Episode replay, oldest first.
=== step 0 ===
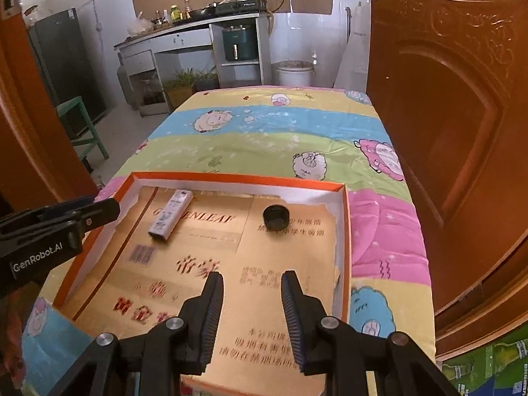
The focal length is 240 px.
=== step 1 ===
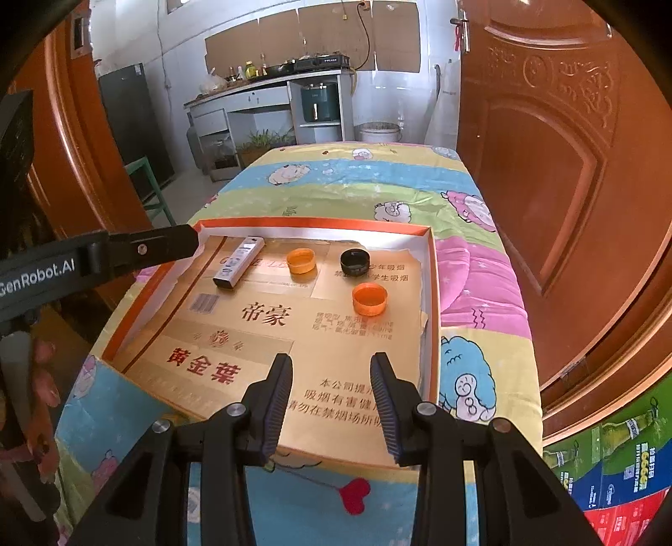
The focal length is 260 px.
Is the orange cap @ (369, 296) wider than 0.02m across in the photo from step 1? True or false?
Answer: True.
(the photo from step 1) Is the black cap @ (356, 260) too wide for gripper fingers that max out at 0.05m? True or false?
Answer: False.
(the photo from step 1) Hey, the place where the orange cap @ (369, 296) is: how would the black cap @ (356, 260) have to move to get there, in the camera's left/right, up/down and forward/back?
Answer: Right by 0.010m, down by 0.036m and back by 0.028m.
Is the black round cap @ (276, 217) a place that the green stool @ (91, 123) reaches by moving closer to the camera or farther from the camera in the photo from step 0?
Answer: Closer.
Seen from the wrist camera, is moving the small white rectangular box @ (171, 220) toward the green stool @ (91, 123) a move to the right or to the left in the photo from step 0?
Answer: Left.
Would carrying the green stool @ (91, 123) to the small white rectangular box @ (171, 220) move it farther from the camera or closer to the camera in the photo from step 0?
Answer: Closer.
